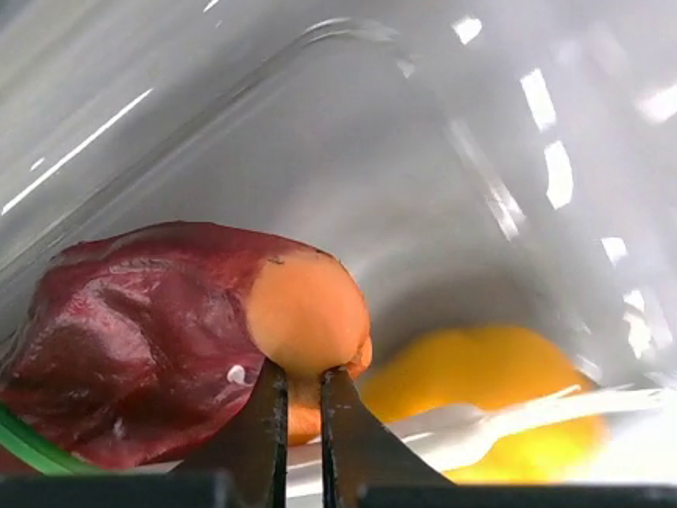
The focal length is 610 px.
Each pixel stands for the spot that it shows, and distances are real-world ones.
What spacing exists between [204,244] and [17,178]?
102 mm

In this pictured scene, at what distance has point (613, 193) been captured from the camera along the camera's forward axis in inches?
9.12

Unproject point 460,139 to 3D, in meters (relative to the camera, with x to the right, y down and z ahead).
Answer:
(0.042, -0.040, 0.217)

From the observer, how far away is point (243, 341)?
0.134 m

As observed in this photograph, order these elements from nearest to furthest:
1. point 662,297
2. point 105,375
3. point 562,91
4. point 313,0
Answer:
1. point 105,375
2. point 313,0
3. point 562,91
4. point 662,297

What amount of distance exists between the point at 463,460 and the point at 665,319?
0.419 feet

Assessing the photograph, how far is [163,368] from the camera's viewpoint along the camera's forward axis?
0.146 m

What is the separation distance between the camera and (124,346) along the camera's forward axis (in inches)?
5.82

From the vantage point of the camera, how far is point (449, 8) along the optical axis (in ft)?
0.656

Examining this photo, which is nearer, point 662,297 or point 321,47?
point 321,47

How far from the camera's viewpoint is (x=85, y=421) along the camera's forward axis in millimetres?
155

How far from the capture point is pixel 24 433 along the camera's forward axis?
15.5 cm

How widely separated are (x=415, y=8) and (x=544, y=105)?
0.186 ft

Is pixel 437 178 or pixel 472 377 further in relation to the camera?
pixel 437 178

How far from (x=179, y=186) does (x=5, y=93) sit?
61mm

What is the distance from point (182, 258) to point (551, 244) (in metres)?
0.153

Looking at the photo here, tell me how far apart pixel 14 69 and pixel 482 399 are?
0.595 feet

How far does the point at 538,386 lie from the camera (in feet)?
0.655

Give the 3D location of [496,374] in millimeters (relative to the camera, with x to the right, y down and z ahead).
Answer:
(52, 39, 200)

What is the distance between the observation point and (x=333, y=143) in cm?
21.3

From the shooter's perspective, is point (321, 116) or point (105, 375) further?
point (321, 116)

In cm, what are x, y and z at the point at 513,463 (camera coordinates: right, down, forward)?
(5.5, 6.6, 19.0)

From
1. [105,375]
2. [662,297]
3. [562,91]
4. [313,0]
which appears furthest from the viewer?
[662,297]
